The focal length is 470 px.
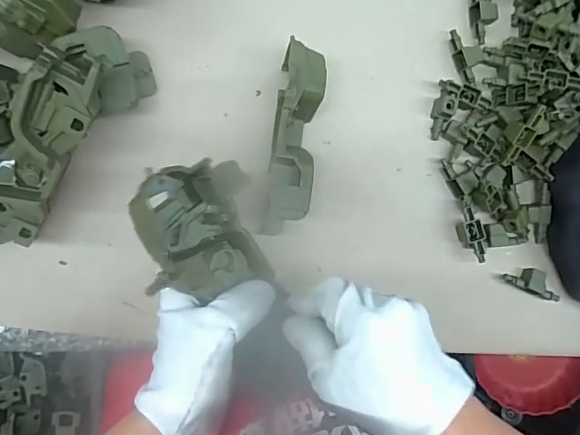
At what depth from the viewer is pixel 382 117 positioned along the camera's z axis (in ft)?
1.703

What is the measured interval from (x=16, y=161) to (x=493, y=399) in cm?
96.6

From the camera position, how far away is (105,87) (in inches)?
16.83

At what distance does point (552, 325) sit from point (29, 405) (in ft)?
2.823

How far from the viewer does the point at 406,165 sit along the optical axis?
52.4 centimetres

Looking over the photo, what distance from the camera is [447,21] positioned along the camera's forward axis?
0.530 metres

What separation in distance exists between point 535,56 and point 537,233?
19.4 centimetres

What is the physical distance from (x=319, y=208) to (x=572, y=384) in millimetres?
808

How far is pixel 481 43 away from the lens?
53.0 centimetres

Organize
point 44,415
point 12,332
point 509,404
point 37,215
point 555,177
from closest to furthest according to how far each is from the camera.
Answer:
point 37,215 < point 12,332 < point 555,177 < point 44,415 < point 509,404

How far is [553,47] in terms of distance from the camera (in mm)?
510

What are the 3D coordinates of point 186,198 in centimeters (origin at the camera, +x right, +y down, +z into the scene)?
(-7.0, -1.3, 31.6)

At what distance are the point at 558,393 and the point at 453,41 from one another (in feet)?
2.673

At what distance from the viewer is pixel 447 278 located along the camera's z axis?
523mm

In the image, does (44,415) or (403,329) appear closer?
(403,329)

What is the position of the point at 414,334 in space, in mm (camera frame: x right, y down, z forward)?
(71, 66, 267)

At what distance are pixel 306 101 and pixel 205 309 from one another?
253mm

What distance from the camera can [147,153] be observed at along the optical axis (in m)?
0.481

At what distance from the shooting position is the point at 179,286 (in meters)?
0.287

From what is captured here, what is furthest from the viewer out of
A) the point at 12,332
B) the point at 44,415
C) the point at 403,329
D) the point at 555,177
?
the point at 44,415

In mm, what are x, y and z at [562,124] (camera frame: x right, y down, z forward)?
(286, -98, 497)

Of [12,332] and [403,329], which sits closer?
[403,329]
